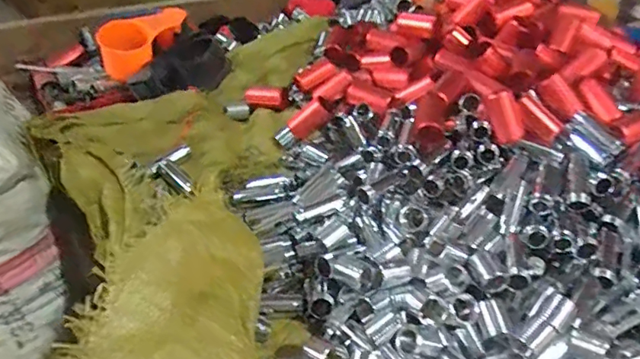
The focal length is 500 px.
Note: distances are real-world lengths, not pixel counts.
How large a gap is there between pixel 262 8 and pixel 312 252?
610mm

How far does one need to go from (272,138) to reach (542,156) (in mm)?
358

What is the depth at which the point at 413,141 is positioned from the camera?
2.009ft

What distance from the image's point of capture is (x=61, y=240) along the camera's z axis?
25.46 inches

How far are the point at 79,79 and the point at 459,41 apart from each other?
1.883 ft

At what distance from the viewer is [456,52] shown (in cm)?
72.3

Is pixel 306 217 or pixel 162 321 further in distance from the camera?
pixel 306 217

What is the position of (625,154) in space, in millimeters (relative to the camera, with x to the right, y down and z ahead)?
(366, -31, 597)

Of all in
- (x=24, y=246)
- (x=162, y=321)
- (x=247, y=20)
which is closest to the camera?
(x=162, y=321)

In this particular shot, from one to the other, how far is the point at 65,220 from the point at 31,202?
2.24 inches

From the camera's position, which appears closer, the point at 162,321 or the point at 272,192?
the point at 162,321

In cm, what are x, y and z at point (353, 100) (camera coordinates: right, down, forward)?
(4.7, -11.1, 70.2)

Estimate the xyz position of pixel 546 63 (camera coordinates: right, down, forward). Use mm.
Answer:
(301, -154, 662)

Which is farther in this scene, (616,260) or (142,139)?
(142,139)

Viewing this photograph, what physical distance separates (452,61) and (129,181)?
1.542 ft

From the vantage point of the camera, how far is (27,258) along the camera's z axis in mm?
608

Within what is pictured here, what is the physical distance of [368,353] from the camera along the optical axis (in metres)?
0.43

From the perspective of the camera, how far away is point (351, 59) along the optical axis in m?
0.79

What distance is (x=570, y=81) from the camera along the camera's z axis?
65.6 centimetres

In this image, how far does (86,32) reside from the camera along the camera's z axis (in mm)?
824

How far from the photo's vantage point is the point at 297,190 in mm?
644

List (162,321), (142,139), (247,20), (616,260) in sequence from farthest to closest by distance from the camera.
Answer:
(247,20) > (142,139) > (616,260) > (162,321)

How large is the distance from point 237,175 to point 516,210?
0.35m
